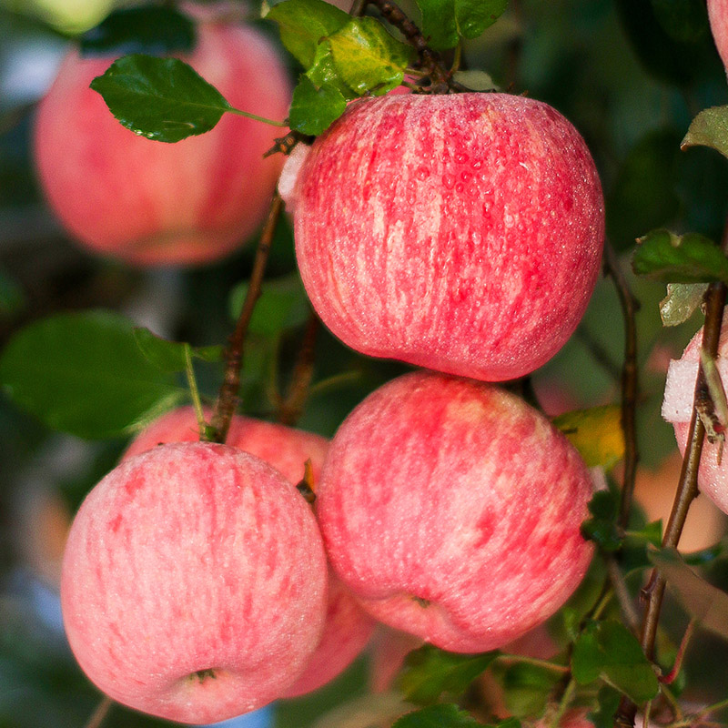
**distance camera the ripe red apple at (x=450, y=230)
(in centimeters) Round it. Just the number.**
34

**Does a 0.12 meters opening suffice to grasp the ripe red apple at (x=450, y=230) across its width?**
yes

